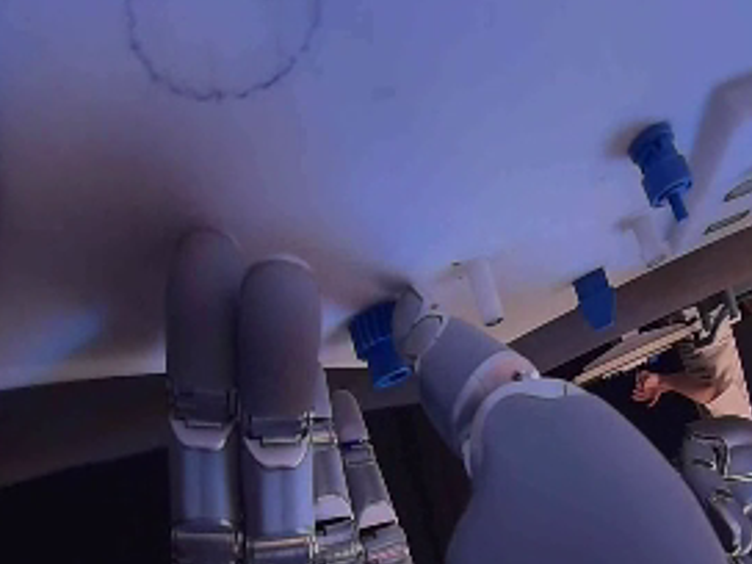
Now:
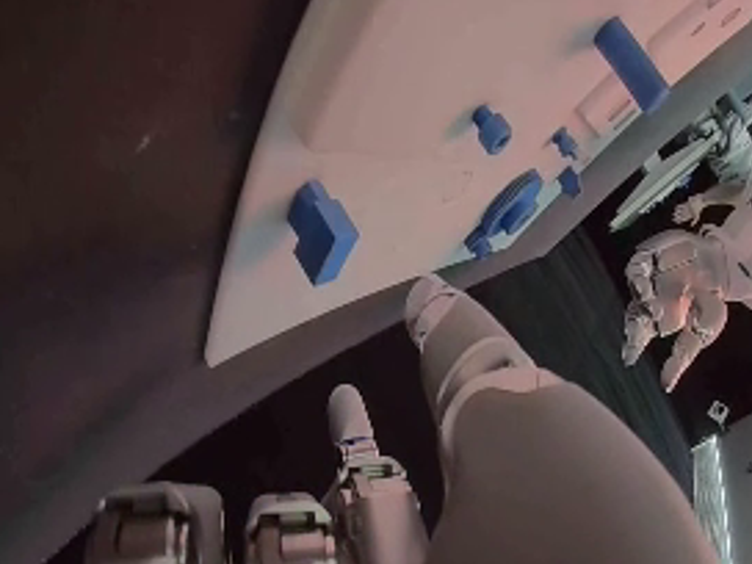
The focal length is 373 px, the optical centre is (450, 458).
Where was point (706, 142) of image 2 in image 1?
[685, 328]
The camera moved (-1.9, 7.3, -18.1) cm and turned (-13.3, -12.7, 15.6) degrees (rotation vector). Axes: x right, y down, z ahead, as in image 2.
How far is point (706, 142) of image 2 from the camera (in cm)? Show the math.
Match in image 1: (685, 328)
Lens distortion: too large to triangulate
Depth ≈ 106.4 cm
